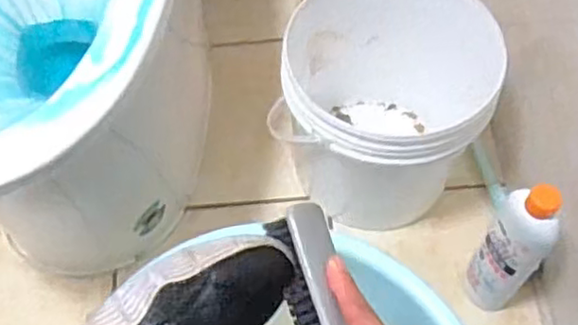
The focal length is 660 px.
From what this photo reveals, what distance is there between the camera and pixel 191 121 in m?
0.969

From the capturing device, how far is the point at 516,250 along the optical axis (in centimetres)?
72.7

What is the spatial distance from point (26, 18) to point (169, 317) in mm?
596

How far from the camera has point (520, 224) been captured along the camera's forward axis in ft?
2.319

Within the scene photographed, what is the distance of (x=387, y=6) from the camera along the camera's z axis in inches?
33.32

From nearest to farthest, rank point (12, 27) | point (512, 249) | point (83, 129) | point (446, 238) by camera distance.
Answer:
1. point (83, 129)
2. point (512, 249)
3. point (12, 27)
4. point (446, 238)

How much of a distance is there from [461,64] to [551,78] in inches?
4.25

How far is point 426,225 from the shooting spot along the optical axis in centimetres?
92.3

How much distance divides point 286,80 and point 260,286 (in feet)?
1.288

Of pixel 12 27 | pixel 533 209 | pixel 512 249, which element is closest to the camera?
pixel 533 209

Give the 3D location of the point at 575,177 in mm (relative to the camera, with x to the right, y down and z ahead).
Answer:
(321, 16, 762)

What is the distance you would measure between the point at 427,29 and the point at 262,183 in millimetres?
335

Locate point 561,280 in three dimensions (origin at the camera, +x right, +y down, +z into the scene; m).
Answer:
(0.327, 0.142, 0.821)

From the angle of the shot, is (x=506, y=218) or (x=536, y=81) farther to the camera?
(x=536, y=81)

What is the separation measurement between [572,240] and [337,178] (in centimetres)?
28.9

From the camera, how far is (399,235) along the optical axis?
90.7 cm

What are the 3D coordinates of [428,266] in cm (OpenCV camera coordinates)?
(18.1, 13.7, 88.0)

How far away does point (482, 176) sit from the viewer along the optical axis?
961mm

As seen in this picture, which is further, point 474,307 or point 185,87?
point 185,87

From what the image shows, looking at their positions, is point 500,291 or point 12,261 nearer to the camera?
point 500,291

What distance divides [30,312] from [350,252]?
1.617 feet

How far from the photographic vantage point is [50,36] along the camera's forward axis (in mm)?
822

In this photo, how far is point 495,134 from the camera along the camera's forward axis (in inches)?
38.86
